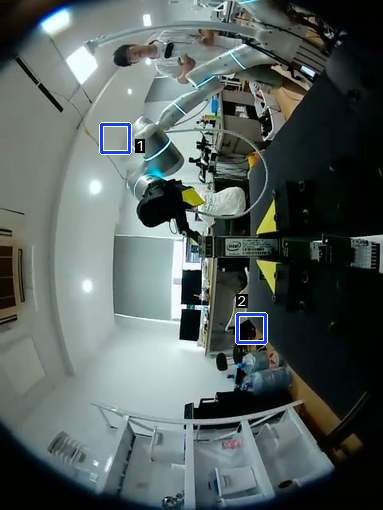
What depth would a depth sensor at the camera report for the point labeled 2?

2.34 m

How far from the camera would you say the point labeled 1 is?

2.35 m

